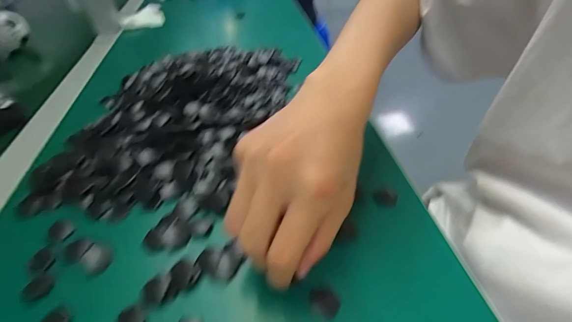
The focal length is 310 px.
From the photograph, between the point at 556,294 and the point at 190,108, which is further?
the point at 190,108

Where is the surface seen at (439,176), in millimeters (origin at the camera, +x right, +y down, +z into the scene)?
(237, 24, 486)

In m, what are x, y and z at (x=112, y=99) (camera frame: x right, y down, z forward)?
(-0.219, -0.077, 0.397)

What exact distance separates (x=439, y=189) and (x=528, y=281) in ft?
0.795

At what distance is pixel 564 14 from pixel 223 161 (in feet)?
0.873

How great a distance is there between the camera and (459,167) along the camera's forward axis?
478 millimetres

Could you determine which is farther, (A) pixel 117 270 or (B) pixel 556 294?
(A) pixel 117 270

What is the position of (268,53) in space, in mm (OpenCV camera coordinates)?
(-26, -156, 457)

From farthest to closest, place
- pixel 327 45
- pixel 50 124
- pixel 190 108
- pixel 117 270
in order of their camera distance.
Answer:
pixel 327 45, pixel 50 124, pixel 190 108, pixel 117 270

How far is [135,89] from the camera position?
1.305 feet

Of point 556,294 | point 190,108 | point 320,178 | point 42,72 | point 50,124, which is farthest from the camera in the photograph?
point 42,72

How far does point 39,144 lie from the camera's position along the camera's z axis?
1.297 ft

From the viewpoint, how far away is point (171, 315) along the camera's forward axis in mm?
191

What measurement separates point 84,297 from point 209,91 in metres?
0.231

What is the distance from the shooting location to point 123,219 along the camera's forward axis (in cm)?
25.3

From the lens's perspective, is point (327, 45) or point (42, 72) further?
point (327, 45)

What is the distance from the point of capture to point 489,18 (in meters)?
0.289

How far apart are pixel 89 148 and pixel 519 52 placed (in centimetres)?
43.2

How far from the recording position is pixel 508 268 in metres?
0.233

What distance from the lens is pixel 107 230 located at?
247 millimetres

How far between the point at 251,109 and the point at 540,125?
25.0cm

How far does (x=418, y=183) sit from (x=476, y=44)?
233 millimetres

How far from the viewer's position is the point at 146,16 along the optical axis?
2.275 ft
